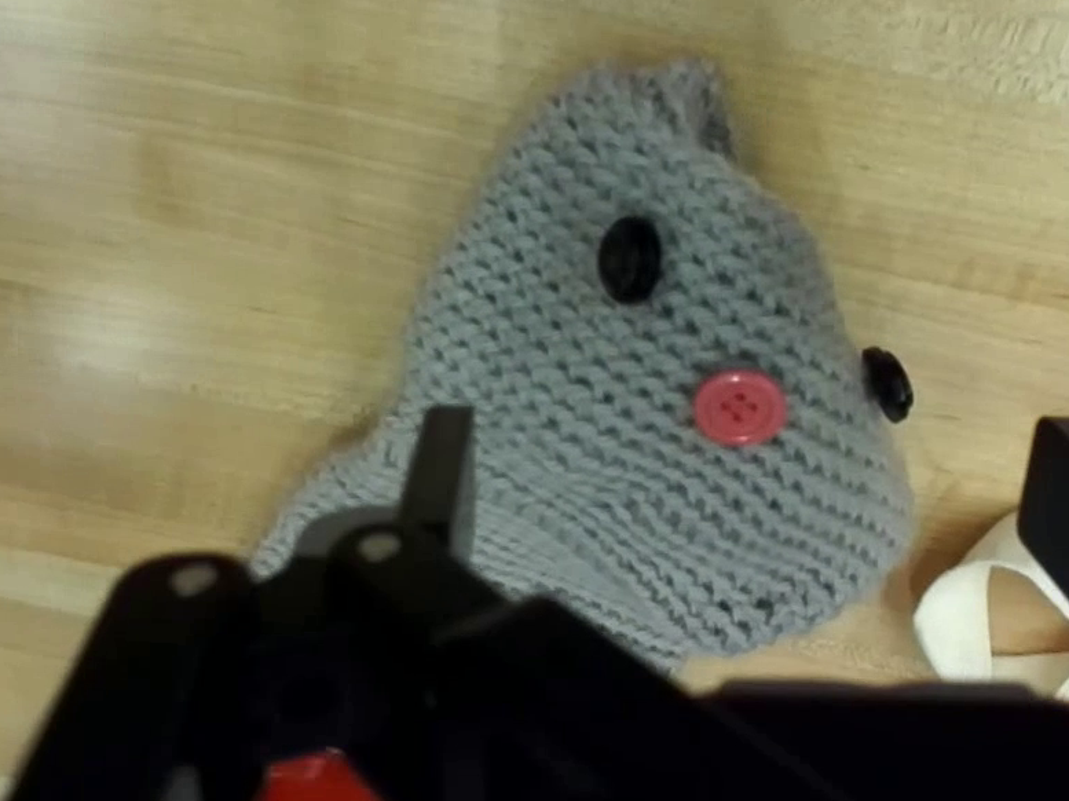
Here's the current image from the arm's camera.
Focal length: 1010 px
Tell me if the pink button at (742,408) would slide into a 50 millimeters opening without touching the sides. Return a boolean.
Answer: True
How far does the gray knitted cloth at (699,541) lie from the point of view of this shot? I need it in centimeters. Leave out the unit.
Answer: 24.1
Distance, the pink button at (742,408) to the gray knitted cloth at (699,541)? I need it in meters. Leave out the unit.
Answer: 0.046
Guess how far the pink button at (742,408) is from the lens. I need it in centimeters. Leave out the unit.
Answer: 21.0
